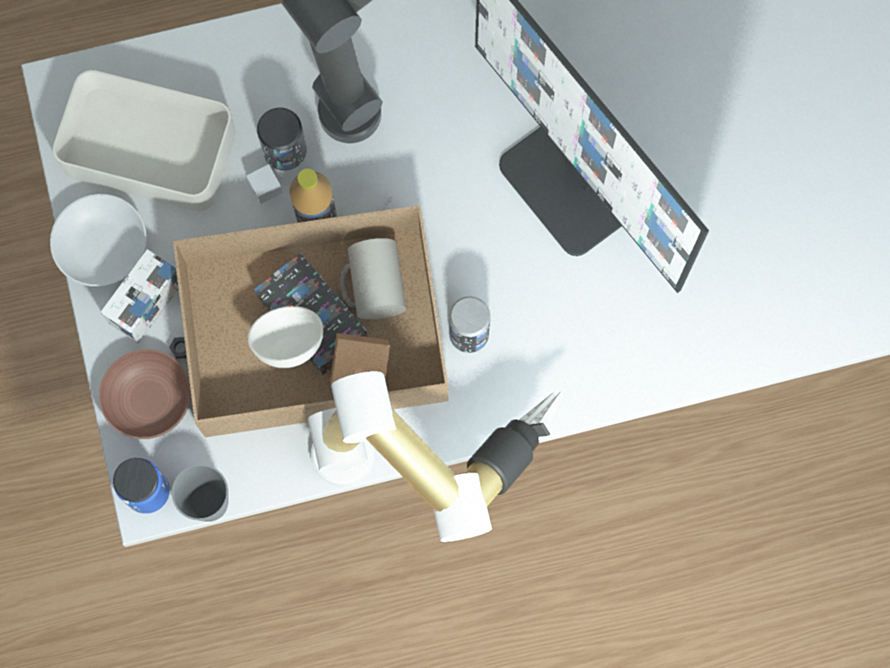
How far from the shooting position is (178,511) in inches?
115.00

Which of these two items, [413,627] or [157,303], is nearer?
[157,303]

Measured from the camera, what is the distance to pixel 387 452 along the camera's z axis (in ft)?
8.581

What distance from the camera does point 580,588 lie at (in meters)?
3.587

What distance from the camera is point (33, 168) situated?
149.59 inches

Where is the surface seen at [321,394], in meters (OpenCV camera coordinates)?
(-0.202, 0.099, 2.963)

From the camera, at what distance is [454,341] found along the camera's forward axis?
2.940m

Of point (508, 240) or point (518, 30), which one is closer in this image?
point (518, 30)

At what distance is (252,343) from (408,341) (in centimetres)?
26.7

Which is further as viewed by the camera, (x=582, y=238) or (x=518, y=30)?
(x=582, y=238)

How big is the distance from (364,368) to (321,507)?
32.47 inches

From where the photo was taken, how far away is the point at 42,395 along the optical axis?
3684mm

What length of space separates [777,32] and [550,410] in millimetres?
819

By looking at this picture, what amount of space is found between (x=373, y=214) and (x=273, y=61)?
1.244ft

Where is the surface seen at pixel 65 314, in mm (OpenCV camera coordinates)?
(-778, -40, 3724)

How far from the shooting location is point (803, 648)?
11.673 ft

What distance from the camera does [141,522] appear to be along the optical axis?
2917 mm
